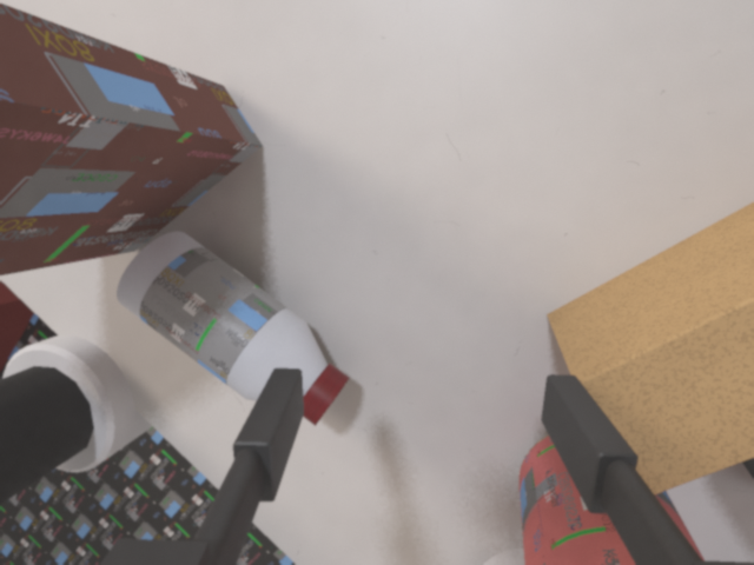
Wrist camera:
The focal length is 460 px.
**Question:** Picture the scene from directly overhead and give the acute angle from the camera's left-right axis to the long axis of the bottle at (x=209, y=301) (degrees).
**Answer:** Approx. 33°

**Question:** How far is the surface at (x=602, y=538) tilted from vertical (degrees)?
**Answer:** Approx. 0°

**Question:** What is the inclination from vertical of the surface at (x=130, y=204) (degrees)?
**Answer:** Approx. 0°

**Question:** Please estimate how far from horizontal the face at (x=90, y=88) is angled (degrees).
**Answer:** Approx. 90°

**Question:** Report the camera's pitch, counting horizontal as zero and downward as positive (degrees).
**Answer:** Approx. 72°

